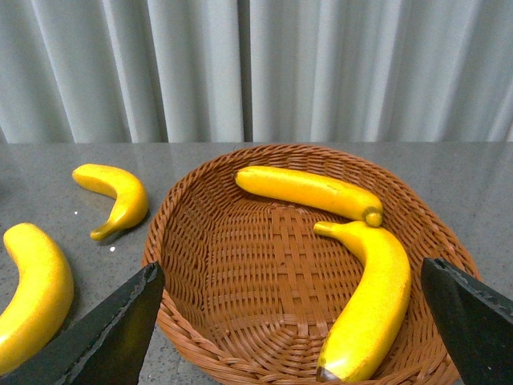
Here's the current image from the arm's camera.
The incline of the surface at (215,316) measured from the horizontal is 7°.
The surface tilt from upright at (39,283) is 78°.
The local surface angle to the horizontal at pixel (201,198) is 67°.
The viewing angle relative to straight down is 61°.
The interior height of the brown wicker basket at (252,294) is 5.7 cm.
